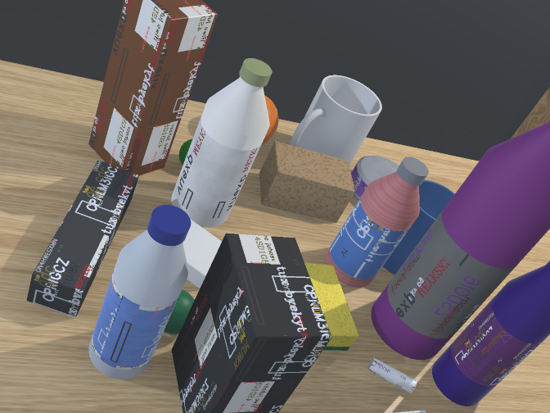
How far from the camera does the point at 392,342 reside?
2.393 ft

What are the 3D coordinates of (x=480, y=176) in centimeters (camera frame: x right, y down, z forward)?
(18.7, -2.7, 61.8)

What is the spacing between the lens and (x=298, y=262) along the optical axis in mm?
532

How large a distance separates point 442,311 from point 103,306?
0.337 metres

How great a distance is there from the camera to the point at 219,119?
675 millimetres

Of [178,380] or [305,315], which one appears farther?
[178,380]

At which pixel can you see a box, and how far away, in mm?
(250, 329), 472 mm

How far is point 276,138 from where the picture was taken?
941 millimetres

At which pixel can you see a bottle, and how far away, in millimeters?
[516,321], 633 millimeters

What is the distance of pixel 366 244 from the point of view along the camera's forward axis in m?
0.739

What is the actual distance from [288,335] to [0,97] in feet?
1.669

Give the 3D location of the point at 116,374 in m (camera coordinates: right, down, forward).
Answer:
(-0.136, 0.144, 0.580)

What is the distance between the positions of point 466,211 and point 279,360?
0.246m

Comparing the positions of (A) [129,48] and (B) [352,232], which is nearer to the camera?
(A) [129,48]

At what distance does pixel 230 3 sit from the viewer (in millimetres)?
2757

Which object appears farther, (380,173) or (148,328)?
(380,173)

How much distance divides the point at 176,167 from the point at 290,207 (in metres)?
0.147

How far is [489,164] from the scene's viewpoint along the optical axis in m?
0.610

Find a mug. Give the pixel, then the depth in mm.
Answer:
[337,121], 849 mm

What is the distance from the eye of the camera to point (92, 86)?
34.33 inches
